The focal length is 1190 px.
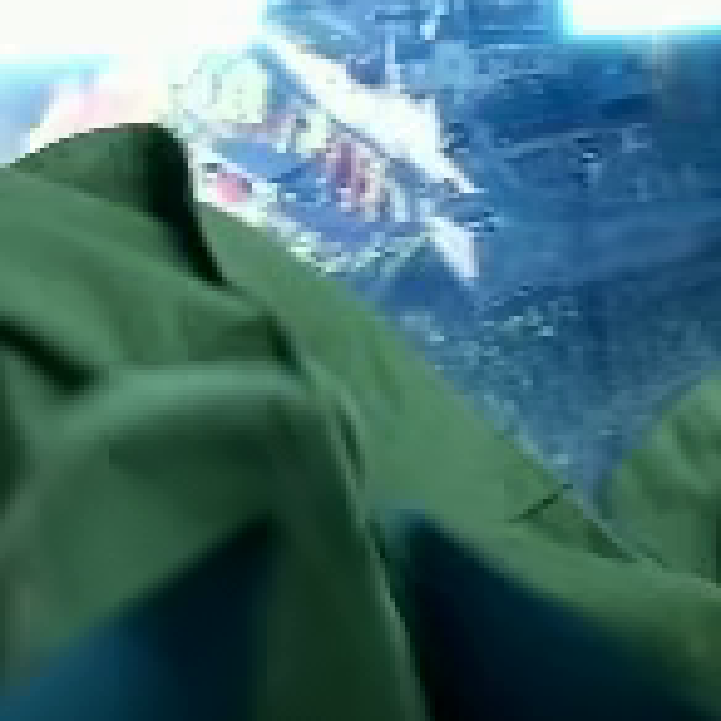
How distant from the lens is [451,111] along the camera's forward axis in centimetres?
57.9

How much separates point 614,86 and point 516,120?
0.072 m

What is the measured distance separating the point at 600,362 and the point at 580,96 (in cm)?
13.9

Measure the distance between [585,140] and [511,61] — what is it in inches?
2.34

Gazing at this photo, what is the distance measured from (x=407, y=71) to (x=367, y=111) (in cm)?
3.1

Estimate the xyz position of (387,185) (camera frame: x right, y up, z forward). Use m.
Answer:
(0.013, 0.082, 0.557)

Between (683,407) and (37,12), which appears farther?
(683,407)

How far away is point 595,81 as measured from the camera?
0.630m

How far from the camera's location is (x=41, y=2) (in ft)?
1.548

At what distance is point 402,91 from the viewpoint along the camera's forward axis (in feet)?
1.850

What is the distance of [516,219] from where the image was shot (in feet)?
1.957

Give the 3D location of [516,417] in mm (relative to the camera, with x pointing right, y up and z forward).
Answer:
(77, -28, 590)

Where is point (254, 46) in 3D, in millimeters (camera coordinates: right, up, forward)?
(-47, 138, 523)

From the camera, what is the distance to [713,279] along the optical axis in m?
0.669

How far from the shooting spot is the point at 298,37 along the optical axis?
21.06 inches

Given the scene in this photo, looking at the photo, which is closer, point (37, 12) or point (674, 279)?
point (37, 12)

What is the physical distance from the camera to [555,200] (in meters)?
0.611

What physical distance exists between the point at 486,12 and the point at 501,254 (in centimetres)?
12.0

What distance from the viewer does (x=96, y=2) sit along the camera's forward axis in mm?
484

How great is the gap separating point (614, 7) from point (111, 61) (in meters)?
0.290
